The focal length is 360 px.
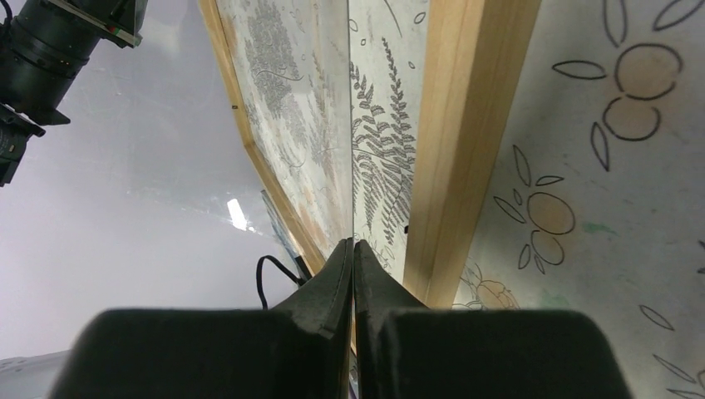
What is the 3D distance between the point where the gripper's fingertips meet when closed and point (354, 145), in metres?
0.057

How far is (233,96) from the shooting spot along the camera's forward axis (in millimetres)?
416

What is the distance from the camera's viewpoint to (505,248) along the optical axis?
4.12 inches

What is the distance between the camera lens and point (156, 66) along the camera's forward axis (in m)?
0.514

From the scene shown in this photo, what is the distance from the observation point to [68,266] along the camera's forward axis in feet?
1.843

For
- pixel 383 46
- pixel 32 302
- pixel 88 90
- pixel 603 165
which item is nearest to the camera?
pixel 603 165

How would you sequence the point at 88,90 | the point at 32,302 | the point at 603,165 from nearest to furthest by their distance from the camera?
the point at 603,165 < the point at 88,90 < the point at 32,302

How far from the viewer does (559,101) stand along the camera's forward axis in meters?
0.073

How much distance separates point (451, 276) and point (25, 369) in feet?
1.436

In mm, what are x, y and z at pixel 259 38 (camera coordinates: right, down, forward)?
(-71, -122, 265)

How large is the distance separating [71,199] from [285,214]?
380 mm

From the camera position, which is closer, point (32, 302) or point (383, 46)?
point (383, 46)

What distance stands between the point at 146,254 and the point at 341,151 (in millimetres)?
553

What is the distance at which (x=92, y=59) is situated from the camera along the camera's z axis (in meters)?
0.478

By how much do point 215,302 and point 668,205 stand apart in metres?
0.752

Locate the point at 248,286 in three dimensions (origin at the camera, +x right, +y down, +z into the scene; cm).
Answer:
(-21.8, 16.9, 73.1)

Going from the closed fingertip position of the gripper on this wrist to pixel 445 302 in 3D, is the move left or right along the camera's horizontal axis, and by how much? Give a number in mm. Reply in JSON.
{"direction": "right", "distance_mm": 36}

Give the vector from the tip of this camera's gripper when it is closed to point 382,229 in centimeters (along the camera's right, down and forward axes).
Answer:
(1.5, -0.5, 3.8)

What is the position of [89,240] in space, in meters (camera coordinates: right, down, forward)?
(-0.421, 0.059, 0.561)

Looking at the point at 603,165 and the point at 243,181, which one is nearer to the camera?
the point at 603,165

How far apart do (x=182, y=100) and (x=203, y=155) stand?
0.091 meters

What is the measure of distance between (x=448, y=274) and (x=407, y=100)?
0.063 meters

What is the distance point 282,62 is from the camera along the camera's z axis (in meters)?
0.236

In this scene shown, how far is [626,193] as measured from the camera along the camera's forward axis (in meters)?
0.067

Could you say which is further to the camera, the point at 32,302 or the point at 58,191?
the point at 32,302

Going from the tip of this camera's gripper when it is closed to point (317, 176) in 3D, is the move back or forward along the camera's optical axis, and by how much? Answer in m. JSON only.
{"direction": "forward", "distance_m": 0.114}

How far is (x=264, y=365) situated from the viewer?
0.030 metres
